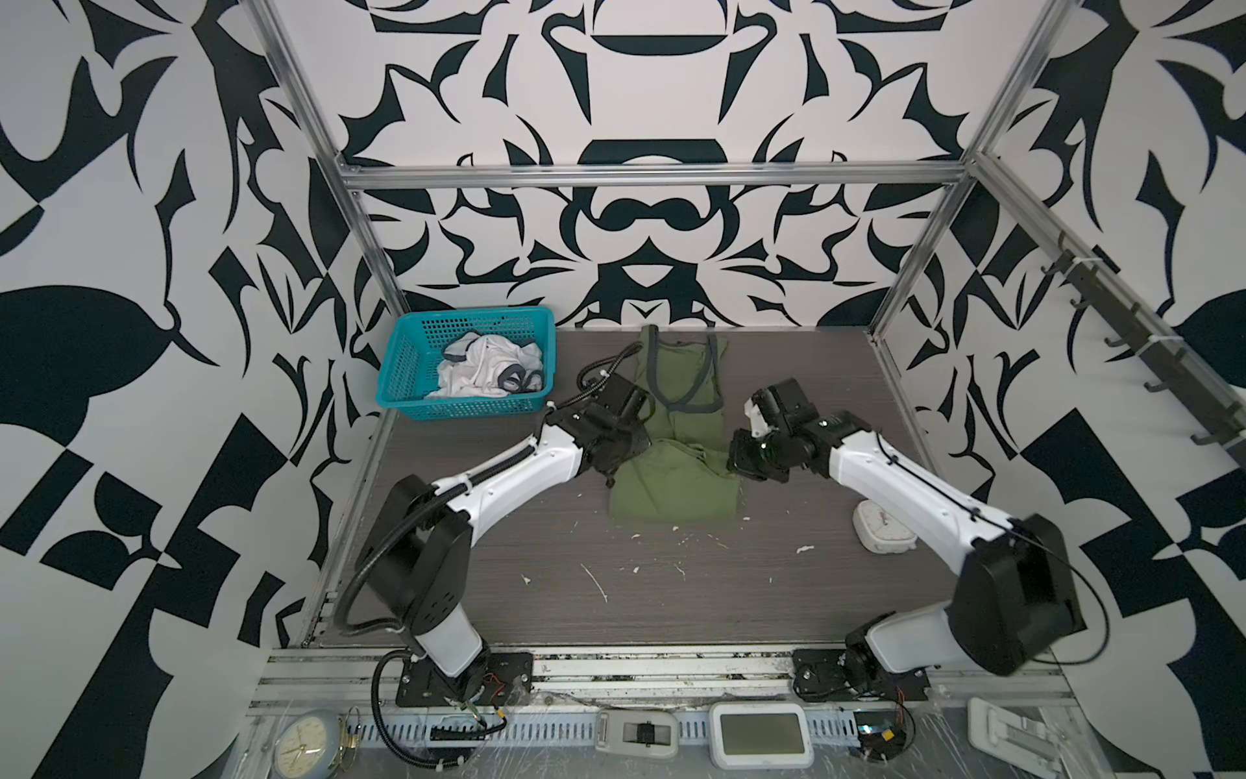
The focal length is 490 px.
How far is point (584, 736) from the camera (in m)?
0.708
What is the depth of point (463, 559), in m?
0.471
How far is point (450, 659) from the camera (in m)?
0.608
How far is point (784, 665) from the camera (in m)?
0.768
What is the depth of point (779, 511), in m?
0.936
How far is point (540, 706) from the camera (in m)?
0.729
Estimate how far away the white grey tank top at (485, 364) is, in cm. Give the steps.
Edges: (485, 331), (485, 398)
Physical size ~ 13.8 cm
Size in the image = 398 - 331 = 67 px
Depth = focal length * physical size / size in the image = 490 * 13.8 / 67 = 100.9 cm
